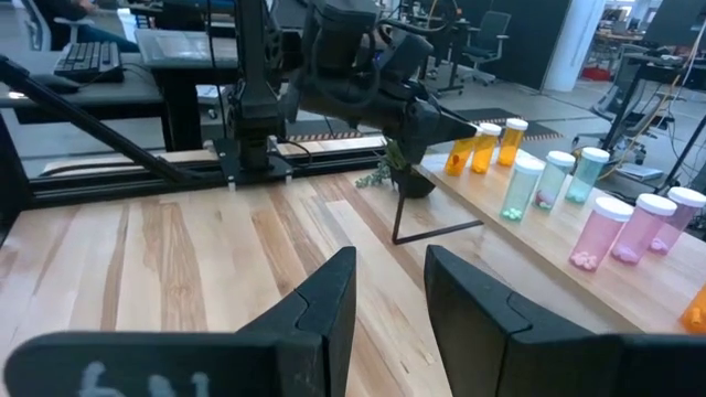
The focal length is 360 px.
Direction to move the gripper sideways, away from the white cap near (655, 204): left.
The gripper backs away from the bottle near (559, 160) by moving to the left.
